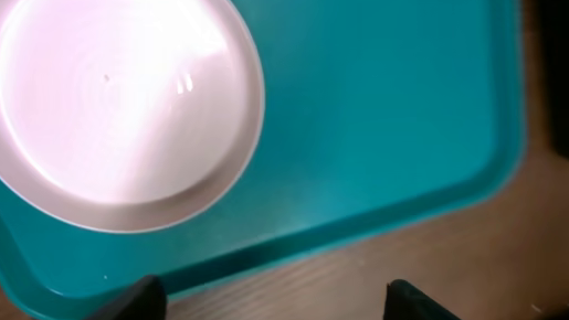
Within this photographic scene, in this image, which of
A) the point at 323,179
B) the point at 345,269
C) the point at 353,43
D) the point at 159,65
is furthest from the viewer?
the point at 345,269

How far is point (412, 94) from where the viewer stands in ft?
0.937

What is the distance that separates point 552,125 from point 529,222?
0.092 metres

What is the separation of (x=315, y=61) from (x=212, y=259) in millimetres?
176

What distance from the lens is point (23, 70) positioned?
0.763 ft

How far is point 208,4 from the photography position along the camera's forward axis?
0.245 m

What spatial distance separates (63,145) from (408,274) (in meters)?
0.302

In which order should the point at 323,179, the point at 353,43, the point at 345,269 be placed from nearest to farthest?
the point at 353,43, the point at 323,179, the point at 345,269

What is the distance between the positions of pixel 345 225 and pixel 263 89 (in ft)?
0.427

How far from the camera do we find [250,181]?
0.280 metres

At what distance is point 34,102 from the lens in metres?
0.236

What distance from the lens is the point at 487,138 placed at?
305mm

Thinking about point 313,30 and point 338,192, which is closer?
point 313,30

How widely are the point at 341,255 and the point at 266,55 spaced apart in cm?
17.8

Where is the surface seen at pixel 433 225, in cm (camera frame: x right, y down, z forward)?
(13.3, 5.9, 32.0)

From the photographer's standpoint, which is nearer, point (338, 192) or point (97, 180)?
point (97, 180)

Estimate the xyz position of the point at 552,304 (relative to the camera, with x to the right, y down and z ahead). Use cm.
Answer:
(27.5, 14.8, 36.7)

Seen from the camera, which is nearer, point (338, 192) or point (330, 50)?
point (330, 50)

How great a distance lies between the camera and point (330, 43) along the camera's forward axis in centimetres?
26.6

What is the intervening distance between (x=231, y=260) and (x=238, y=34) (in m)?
0.175

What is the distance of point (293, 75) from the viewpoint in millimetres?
266

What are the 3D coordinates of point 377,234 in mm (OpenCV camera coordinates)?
(81, 65, 313)

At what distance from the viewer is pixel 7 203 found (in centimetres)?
25.3
